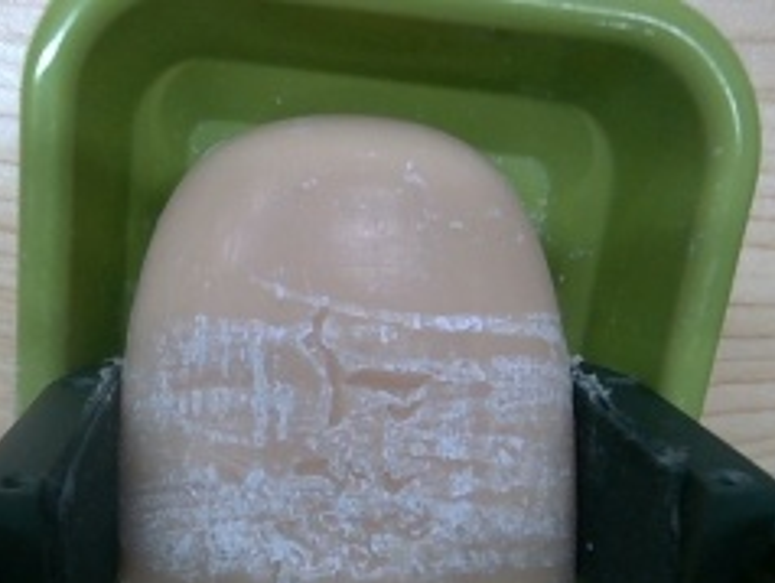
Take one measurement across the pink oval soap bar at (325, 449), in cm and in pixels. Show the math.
Actual span: about 4.9 cm
Endpoints: (125, 449), (568, 449)
Span in the image = 568 - 125 = 443 px
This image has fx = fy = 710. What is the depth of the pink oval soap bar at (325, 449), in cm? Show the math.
Distance from the camera = focal length * actual span / span in the image = 710 * 4.9 / 443 = 7.9 cm
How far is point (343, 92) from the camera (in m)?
0.113
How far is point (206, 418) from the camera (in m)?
0.075
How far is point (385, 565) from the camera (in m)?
0.072
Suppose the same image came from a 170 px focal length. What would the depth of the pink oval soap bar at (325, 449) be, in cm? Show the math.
Distance from the camera = focal length * actual span / span in the image = 170 * 4.9 / 443 = 1.9 cm
